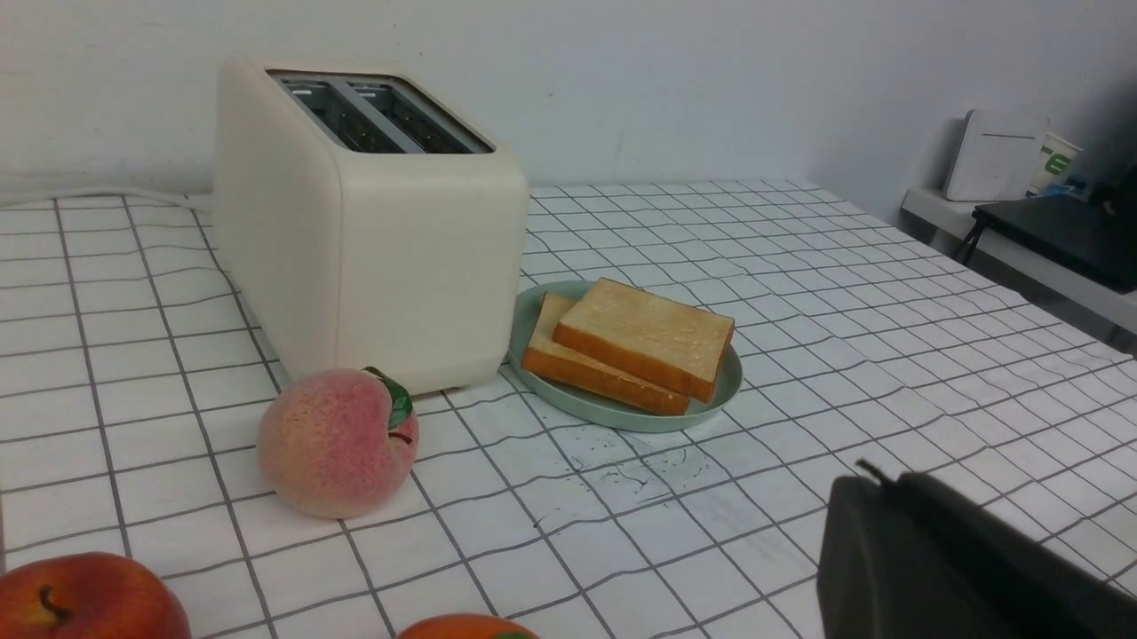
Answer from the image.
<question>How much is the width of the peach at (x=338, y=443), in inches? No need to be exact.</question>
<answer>approximately 3 in</answer>
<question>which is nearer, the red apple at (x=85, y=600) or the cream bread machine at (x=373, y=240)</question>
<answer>the red apple</answer>
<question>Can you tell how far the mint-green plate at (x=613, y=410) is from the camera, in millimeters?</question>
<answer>approximately 554 mm</answer>
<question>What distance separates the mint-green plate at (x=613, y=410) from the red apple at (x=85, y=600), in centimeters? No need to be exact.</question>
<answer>approximately 35 cm</answer>
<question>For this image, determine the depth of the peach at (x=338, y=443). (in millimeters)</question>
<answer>approximately 383 mm</answer>
